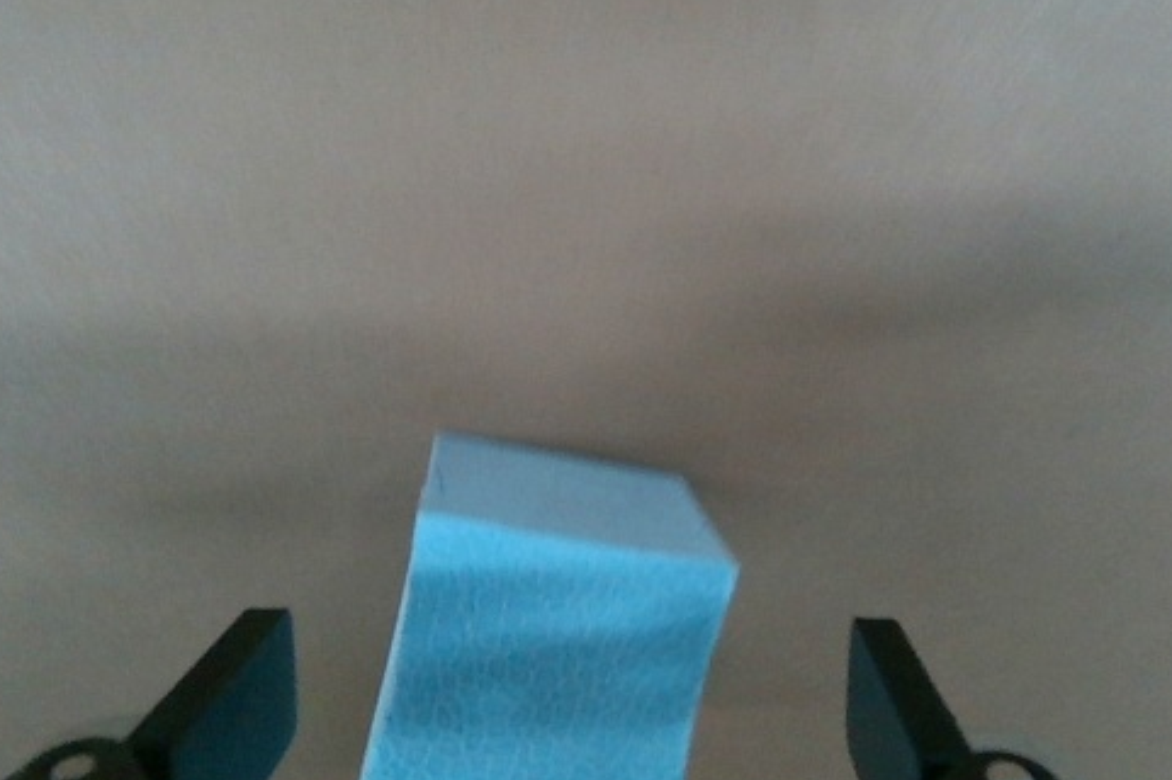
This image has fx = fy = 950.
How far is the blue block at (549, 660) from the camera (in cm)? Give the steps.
Physical span: about 5.4 cm
Edge pixels: (398, 627), (699, 693)
Apparent span = sqrt((699 - 398)^2 + (693 - 627)^2) = 308 px
Distance = focal length * physical span / apparent span = 950 * 5.4 / 308 = 16.7 cm
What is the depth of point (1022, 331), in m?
0.230
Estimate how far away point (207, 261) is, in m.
0.201
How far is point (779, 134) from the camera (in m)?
0.217
